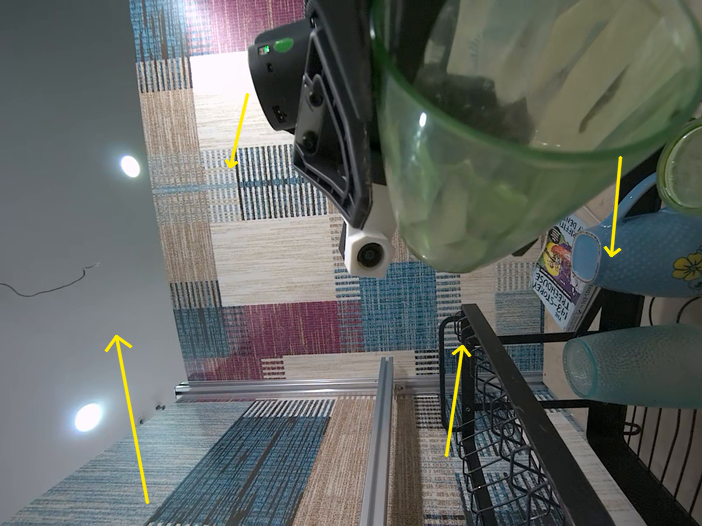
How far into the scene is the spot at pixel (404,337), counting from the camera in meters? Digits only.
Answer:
0.751
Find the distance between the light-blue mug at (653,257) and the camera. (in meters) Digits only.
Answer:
0.247
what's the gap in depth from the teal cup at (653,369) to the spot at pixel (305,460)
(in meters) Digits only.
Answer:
0.305
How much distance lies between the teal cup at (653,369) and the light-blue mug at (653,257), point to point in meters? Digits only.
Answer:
0.099
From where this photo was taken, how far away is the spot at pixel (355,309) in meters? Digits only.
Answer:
0.761
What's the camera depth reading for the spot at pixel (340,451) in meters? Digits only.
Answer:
0.568
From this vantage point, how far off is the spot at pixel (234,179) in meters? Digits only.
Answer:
0.765
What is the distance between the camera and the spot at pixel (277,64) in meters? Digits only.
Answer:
0.221
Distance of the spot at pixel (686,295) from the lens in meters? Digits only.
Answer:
0.255
